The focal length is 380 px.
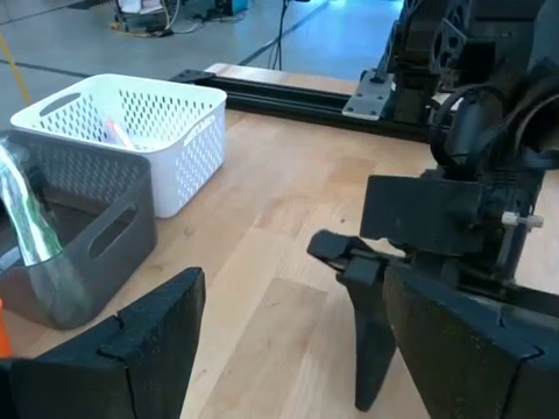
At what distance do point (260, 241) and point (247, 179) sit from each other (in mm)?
103

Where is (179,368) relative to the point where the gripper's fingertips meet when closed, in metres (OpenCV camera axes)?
(-0.026, 0.015, -0.027)

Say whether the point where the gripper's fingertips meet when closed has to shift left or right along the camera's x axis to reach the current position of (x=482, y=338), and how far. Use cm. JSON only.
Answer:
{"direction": "right", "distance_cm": 3.2}

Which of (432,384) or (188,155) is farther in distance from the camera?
(188,155)

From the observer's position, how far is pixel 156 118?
47.2 cm

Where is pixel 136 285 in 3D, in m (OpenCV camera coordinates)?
(-0.122, 0.065, 0.314)

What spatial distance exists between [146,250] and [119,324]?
0.919 ft

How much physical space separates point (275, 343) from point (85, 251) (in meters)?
0.150

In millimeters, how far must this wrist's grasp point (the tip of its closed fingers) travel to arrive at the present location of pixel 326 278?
220

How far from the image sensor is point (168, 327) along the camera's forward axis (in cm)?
7.5

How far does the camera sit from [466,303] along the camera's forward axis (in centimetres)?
8.2

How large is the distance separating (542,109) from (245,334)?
0.737 feet

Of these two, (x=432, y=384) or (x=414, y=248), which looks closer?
(x=432, y=384)

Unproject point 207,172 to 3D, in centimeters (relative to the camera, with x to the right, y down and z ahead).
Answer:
(-8.1, -4.1, 42.1)

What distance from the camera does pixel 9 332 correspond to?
27.6cm

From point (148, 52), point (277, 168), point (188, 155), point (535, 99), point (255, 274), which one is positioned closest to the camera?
point (535, 99)

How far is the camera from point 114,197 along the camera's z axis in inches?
14.59

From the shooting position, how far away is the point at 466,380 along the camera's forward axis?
7.2cm

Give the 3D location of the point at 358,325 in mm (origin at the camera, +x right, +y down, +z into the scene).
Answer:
(47, 71, 232)

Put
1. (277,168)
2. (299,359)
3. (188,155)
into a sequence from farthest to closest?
(277,168), (188,155), (299,359)

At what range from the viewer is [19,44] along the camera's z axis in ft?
12.101

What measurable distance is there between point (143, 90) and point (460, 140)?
381mm

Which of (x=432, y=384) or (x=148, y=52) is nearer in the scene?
(x=432, y=384)

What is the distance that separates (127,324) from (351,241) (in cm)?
19.5

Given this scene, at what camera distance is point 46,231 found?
312 millimetres

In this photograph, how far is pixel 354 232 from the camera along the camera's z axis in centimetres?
36.8

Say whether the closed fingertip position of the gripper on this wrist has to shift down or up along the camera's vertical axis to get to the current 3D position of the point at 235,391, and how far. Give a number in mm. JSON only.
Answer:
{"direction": "down", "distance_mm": 101}
